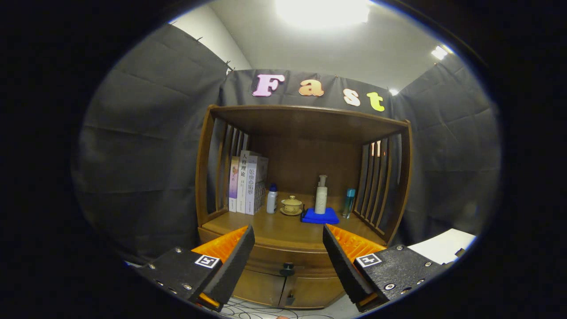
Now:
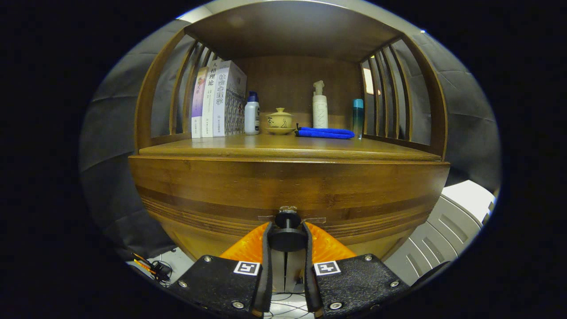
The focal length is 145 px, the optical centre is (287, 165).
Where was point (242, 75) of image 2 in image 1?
[265, 161]
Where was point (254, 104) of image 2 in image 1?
[274, 194]
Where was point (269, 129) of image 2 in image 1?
[283, 212]
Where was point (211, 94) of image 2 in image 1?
[243, 184]
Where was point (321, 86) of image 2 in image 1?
[325, 177]
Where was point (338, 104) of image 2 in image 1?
[340, 185]
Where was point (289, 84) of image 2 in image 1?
[302, 168]
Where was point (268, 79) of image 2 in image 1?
[285, 162]
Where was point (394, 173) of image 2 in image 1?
hidden
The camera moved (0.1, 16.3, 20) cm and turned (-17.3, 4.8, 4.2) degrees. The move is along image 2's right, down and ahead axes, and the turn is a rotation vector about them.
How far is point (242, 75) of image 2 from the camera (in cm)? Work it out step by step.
Same point in image 1: (265, 161)
Lens distortion: too large to triangulate
Depth ≈ 40.5 cm
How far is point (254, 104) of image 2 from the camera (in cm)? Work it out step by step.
Same point in image 1: (274, 194)
Lens distortion: too large to triangulate
Depth ≈ 38.7 cm
